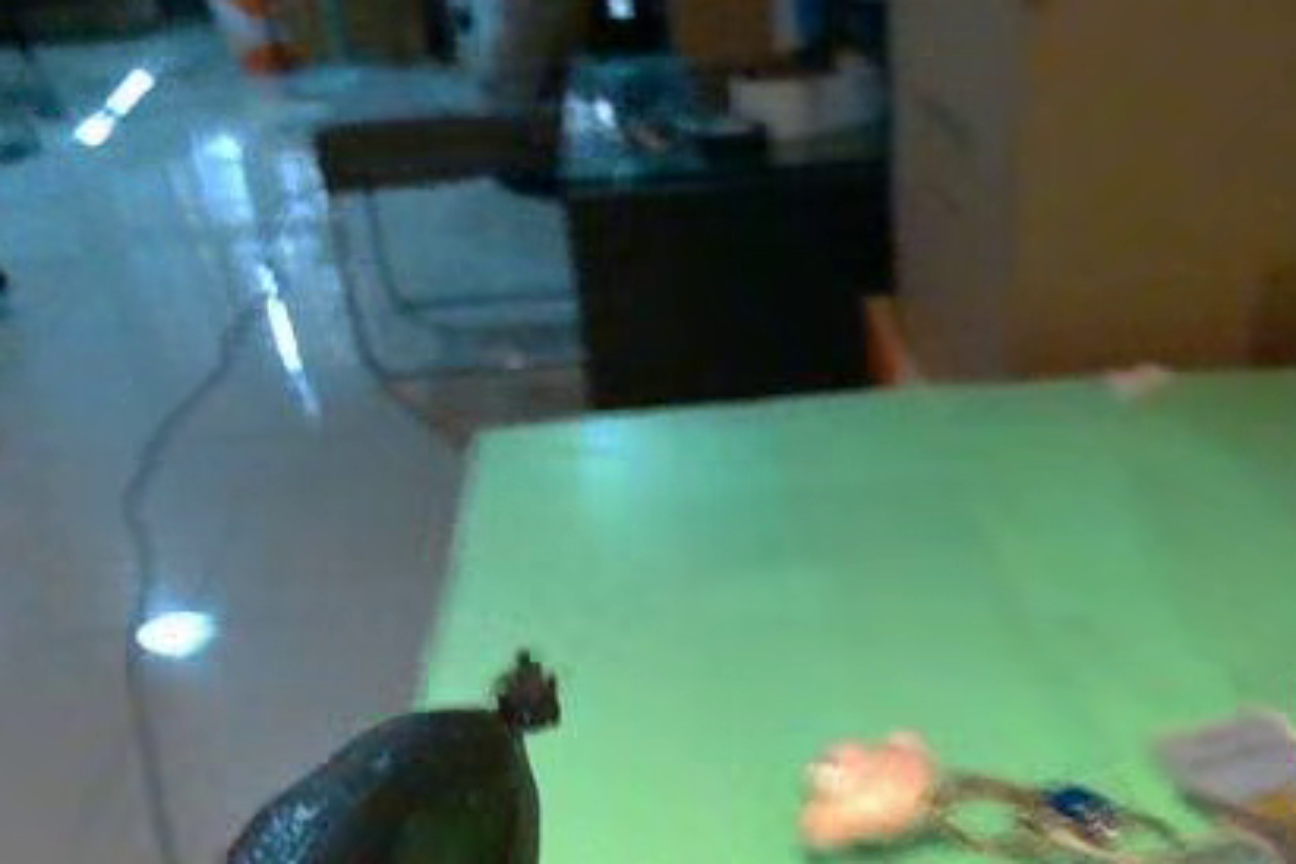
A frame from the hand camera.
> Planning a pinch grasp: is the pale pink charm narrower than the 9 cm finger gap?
Yes.
